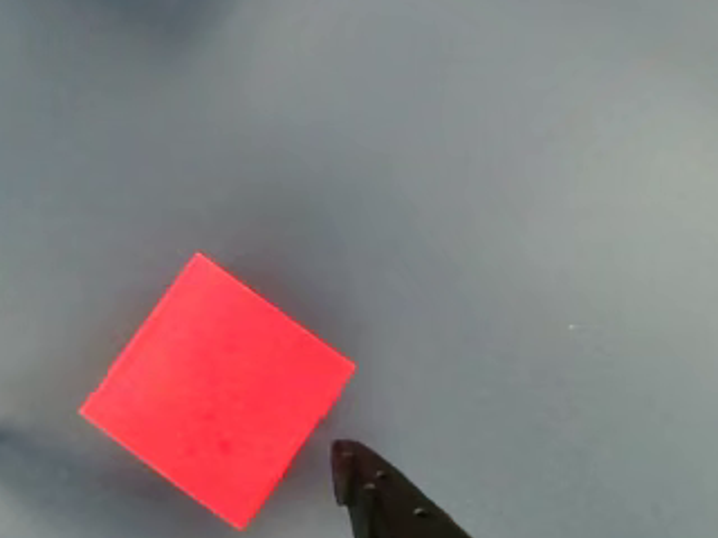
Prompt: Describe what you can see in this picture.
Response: A bright red square block rests on a plain grey surface, with part of a dark gripper finger reaching in from the bottom edge.

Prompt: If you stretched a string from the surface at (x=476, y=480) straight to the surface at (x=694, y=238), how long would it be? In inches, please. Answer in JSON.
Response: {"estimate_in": 3.3}

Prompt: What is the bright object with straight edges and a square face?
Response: It looks like a red block.

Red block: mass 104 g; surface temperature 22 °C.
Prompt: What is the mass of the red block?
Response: 104 g

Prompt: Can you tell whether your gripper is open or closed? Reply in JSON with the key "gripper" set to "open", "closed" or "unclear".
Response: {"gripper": "unclear"}

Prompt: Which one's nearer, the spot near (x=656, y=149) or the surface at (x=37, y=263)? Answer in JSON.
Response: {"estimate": "surface at (x=37, y=263)"}

